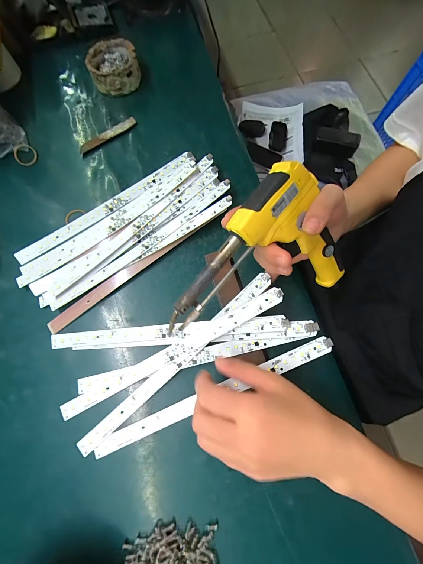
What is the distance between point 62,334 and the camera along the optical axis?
30.1 cm

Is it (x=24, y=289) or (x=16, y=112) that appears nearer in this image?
(x=24, y=289)

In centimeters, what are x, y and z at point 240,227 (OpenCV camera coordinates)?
(2.5, -4.7, 20.4)

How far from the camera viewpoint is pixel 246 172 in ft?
1.19

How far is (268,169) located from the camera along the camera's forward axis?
0.82 meters

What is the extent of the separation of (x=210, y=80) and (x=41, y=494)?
651 mm

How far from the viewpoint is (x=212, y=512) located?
0.25 metres

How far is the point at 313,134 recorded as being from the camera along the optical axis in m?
0.79

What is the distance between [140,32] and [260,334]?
24.70 inches

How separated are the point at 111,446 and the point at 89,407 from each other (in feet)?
0.16

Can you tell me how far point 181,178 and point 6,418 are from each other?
36.6 cm

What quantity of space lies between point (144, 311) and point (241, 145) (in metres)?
0.31

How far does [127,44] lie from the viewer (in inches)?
16.64

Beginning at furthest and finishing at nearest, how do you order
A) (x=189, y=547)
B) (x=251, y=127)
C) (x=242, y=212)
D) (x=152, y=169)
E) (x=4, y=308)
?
(x=251, y=127), (x=152, y=169), (x=4, y=308), (x=189, y=547), (x=242, y=212)

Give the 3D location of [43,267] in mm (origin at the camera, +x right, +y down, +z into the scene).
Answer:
(-230, -20, 327)

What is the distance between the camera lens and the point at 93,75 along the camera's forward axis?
1.324ft

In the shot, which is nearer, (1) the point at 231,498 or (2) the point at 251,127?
(1) the point at 231,498

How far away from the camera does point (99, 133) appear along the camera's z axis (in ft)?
1.32

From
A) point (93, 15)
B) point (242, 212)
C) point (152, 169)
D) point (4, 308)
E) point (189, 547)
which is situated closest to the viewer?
point (242, 212)

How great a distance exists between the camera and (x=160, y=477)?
257mm

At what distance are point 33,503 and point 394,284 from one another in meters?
0.45

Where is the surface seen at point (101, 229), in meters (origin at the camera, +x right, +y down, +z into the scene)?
(-0.157, -0.075, 0.342)
